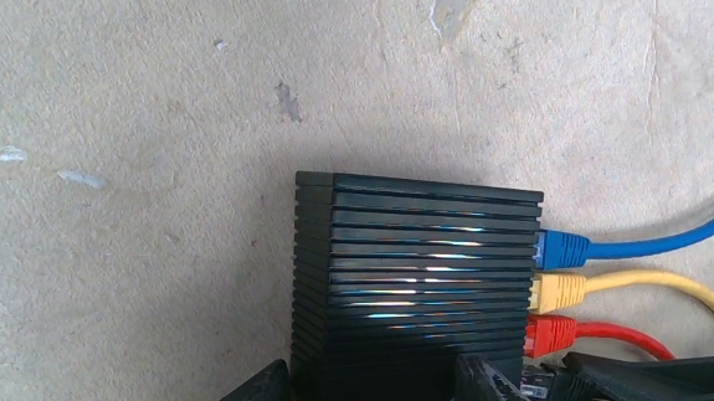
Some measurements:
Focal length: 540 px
**Would telling the robot to swing its gripper leftward in the camera frame send it toward it or away from it, with respect to the yellow plug at (556, 292)?**
away from it

**Seen from the camera, would moving rightward make the gripper's sideways miss of the yellow plug at (556, 292) worse?**
no

